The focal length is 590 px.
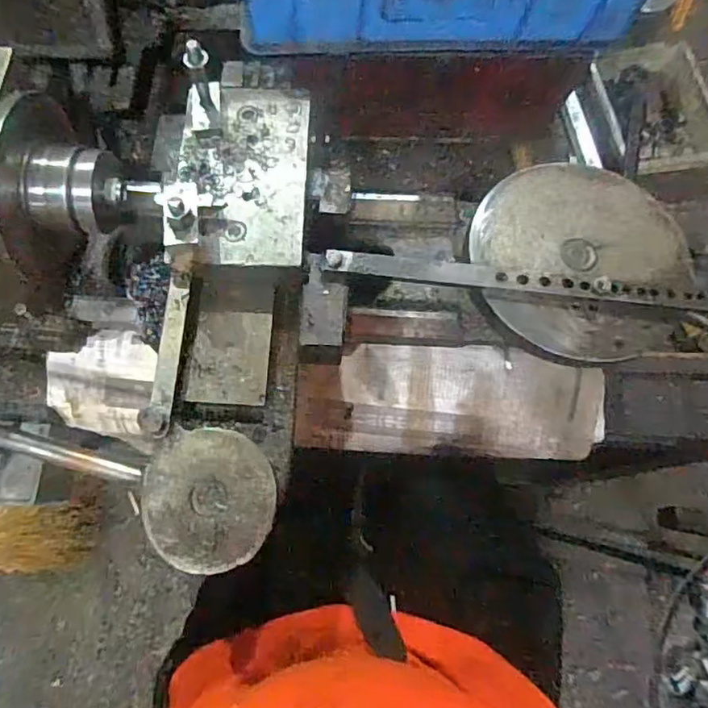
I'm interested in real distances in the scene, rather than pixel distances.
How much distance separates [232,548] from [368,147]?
51.5cm

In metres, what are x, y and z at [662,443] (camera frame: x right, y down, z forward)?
(0.313, 0.087, 0.663)

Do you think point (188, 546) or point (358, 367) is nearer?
point (188, 546)

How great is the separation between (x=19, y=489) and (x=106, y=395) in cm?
17.2

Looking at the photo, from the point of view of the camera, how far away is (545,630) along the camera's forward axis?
652mm

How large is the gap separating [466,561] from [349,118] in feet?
1.747

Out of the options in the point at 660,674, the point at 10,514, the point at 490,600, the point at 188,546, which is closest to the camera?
the point at 188,546

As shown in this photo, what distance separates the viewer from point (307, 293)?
20.61 inches

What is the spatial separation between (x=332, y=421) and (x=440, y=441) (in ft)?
0.370

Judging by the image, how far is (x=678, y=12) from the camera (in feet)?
2.756

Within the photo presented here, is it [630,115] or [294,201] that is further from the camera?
[630,115]

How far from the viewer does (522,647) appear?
656mm

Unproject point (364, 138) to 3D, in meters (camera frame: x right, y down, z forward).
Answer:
(0.011, -0.278, 0.728)

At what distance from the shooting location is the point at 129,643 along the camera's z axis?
4.114ft

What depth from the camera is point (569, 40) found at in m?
0.594

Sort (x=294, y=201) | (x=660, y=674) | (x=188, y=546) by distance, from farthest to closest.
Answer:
(x=660, y=674) > (x=294, y=201) > (x=188, y=546)

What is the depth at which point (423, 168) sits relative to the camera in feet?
2.457

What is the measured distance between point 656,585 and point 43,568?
1.151m

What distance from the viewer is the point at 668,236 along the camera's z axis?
0.560m

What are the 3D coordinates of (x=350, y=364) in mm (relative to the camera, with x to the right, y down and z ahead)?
(-7, 7, 617)

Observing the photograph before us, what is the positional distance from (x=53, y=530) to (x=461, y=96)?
117.6cm

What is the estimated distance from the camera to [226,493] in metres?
0.444

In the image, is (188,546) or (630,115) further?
(630,115)
